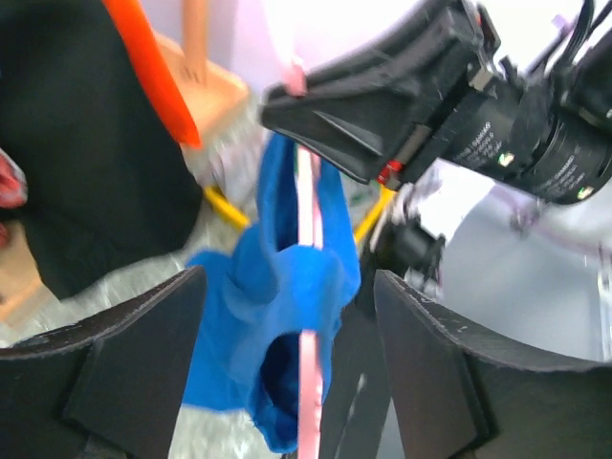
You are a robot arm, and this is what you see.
For my depth test, please say which of the spot at pixel [509, 398] and the spot at pixel [596, 351] is the farther object. spot at pixel [596, 351]
what is distance between the spot at pixel [217, 426] and the spot at pixel [175, 295]
(in centimeters) Number only. 44.5
Give me the range from the camera to the spot at pixel [175, 295]. (in centimeters) Number only. 11.5
camera to the spot at pixel [217, 426] distance pls
(in centimeters) Number only. 48.5
Quick check: how far is the spot at pixel [585, 88] from the spot at pixel [509, 398]? (in centimeters) Number only. 20.7
distance from camera to the spot at pixel [387, 318]? (in centimeters) Number only. 12.7
What depth does the camera see the spot at pixel [585, 88] at? (in centimeters) Number only. 19.2
